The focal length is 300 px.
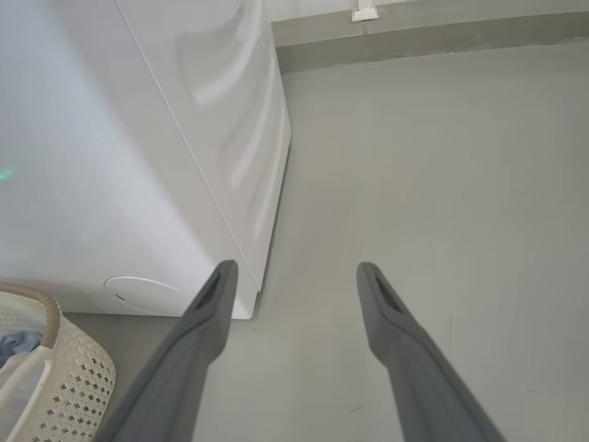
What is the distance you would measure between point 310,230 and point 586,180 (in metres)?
0.41

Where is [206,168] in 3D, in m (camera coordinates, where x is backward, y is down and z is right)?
(-0.260, -0.045, -0.075)

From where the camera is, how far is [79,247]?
270mm

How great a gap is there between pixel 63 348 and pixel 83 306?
11.9cm

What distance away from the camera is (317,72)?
2.739 ft

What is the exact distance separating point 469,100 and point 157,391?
29.23 inches

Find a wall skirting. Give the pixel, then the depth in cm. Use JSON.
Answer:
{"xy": [447, 31], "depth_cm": 72.7}

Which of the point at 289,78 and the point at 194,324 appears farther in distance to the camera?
the point at 289,78

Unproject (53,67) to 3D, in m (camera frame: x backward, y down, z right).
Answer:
(-0.138, -0.073, -0.115)

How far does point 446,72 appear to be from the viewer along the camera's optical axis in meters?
0.71

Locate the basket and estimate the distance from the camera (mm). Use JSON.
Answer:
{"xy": [49, 307], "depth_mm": 292}

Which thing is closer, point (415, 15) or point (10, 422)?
point (10, 422)

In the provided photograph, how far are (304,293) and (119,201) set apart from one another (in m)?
0.26

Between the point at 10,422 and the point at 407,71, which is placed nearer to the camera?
the point at 10,422

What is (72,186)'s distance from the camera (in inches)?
8.04

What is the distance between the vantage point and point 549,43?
713 mm

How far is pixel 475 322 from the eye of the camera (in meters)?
0.34

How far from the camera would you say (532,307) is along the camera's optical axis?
1.116 feet

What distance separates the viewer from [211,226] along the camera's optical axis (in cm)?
27.0
